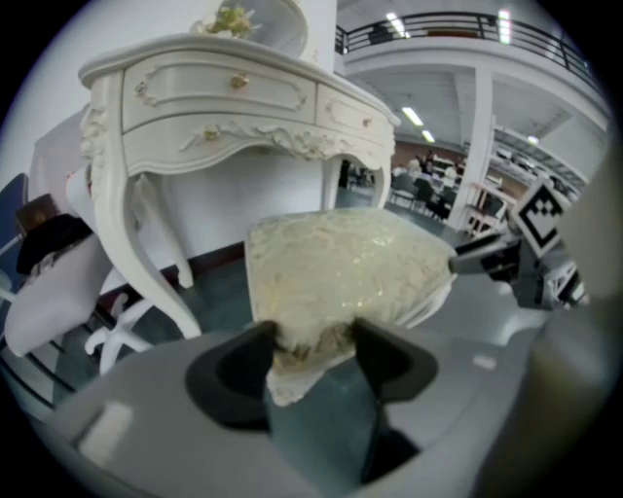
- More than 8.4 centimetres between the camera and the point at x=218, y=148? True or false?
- true
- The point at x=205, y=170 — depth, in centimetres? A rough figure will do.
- 49 centimetres
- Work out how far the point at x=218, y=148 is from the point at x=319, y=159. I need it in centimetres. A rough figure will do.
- 26 centimetres
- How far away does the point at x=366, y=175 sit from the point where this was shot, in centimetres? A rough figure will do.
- 511 centimetres
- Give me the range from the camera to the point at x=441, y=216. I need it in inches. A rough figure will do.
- 80 inches
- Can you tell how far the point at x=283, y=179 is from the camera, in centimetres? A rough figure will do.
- 75 centimetres
